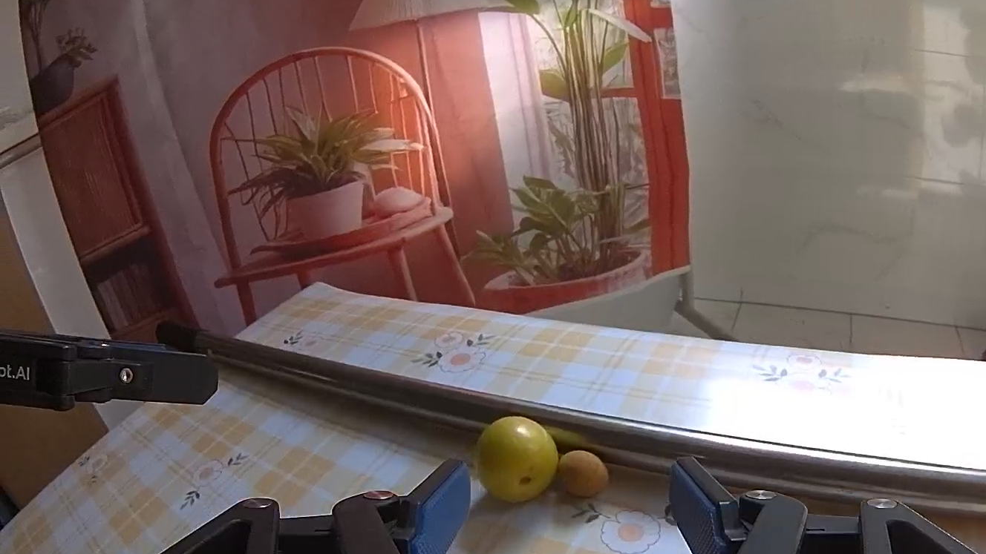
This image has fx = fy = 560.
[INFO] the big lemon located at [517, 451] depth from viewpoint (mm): 290
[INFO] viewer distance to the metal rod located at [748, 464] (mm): 279
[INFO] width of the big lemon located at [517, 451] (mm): 46
